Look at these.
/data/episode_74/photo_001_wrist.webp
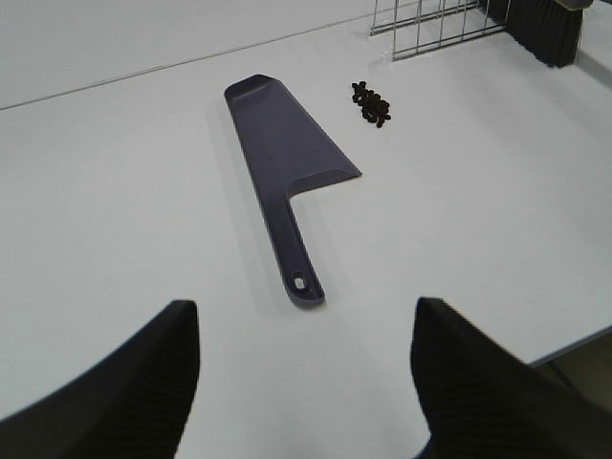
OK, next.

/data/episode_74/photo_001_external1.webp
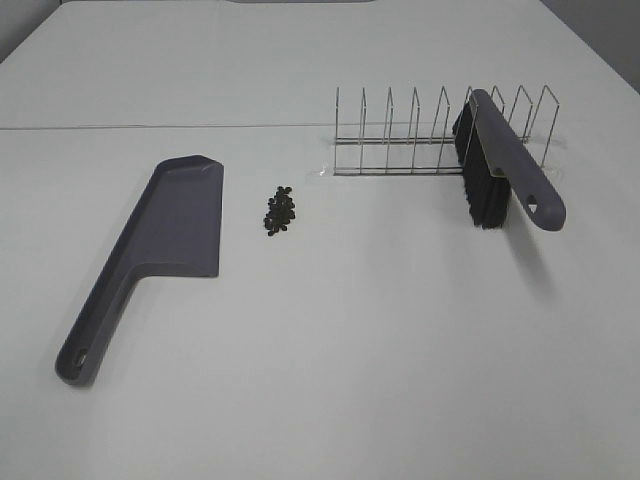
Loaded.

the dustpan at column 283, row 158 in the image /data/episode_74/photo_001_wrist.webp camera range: 53.8 cm
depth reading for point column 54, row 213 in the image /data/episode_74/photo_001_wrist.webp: 51.1 cm
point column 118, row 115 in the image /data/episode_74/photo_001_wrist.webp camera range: 62.2 cm
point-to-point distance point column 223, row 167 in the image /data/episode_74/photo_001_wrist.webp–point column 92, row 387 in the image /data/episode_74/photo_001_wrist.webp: 47.4 cm
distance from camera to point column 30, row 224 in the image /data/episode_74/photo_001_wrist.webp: 50.2 cm
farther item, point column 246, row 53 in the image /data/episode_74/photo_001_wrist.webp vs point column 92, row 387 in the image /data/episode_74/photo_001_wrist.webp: point column 246, row 53 in the image /data/episode_74/photo_001_wrist.webp
